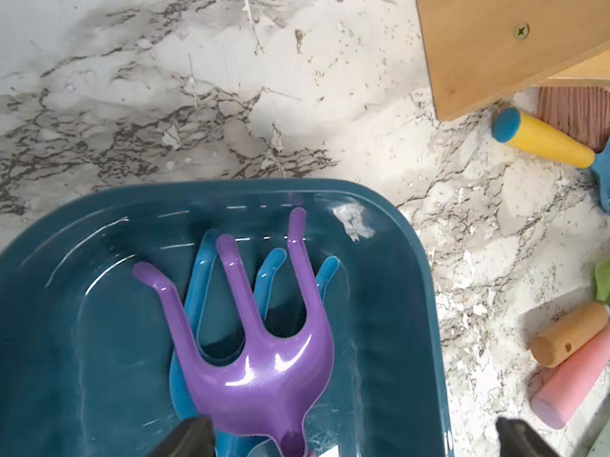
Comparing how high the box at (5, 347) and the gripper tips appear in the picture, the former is higher.
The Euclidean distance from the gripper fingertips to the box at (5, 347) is 5 inches.
